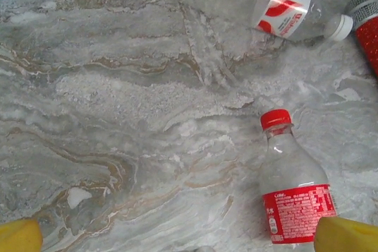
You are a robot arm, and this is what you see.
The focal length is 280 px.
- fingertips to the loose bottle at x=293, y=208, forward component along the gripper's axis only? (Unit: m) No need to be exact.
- Counting only the direction the gripper points, the loose bottle at x=293, y=208 is ahead of the jaw tips by 0.12 m.
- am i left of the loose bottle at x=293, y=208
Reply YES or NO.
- YES
